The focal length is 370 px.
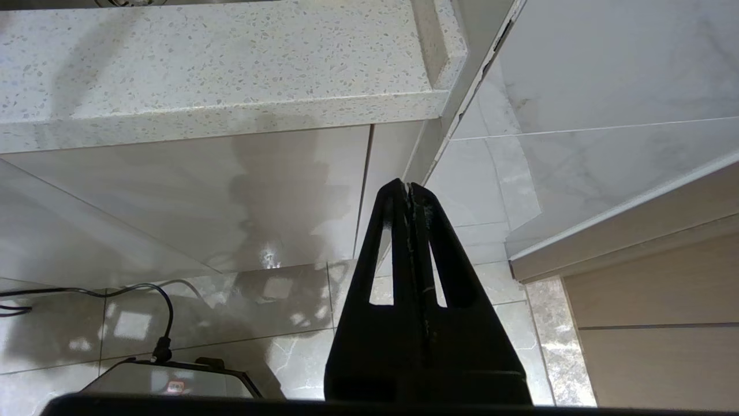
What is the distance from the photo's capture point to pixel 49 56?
0.280 meters

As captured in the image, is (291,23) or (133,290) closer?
(291,23)

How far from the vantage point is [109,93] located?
0.892 feet

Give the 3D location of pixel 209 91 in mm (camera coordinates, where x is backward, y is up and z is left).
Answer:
(-276, 87, 119)

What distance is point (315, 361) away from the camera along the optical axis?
1.050 metres

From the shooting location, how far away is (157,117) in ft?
0.893

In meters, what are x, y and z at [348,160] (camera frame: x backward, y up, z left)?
(-0.433, 0.056, 0.027)

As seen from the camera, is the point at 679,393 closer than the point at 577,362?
Yes

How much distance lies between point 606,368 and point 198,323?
1.089 metres

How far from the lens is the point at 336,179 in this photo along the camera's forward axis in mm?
482

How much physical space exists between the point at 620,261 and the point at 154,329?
1.172m

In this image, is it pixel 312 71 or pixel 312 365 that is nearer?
pixel 312 71

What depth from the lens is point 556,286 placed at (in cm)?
103.6

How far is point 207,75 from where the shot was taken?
0.280 metres

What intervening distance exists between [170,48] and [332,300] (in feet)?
2.894

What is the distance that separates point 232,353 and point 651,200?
1.043 metres

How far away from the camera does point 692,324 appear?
688 mm

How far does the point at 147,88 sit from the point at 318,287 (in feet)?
2.847

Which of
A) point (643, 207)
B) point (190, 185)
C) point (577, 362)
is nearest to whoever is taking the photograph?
point (190, 185)

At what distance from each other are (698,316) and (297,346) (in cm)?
90.9

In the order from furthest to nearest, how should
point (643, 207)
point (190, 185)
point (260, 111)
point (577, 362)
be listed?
1. point (577, 362)
2. point (643, 207)
3. point (190, 185)
4. point (260, 111)

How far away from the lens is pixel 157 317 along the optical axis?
1.056 m

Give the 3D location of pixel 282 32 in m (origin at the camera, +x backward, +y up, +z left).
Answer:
(-0.296, 0.140, 0.071)
